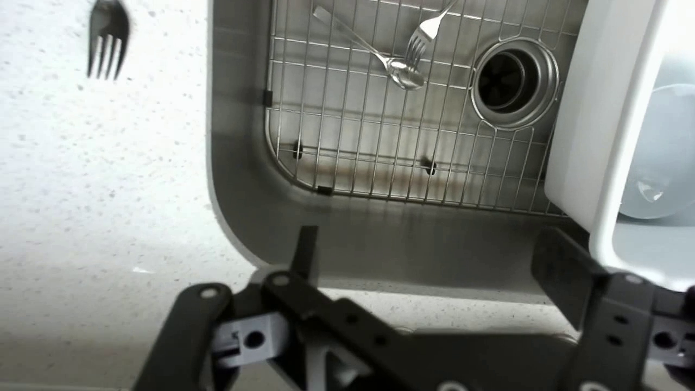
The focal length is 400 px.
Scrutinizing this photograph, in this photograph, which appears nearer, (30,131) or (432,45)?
(30,131)

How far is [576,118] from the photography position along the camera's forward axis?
0.48 meters

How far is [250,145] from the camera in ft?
1.64

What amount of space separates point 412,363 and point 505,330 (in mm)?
370

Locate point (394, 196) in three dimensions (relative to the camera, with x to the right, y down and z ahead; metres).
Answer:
(0.063, 0.000, 0.574)

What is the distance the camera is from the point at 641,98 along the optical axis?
14.65 inches

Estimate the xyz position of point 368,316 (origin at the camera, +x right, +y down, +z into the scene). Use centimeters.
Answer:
(0.4, 2.7, 9.1)

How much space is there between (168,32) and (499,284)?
374 millimetres

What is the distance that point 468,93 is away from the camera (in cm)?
53.9

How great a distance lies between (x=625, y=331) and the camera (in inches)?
3.41

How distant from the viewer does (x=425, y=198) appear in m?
0.58

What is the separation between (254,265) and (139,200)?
10.7 cm

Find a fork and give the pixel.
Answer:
(427,33)

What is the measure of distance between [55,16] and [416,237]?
1.305 ft

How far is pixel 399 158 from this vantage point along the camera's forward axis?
0.56 meters

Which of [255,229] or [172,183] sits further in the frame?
[255,229]

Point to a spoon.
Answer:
(406, 75)

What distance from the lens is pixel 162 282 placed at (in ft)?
1.13
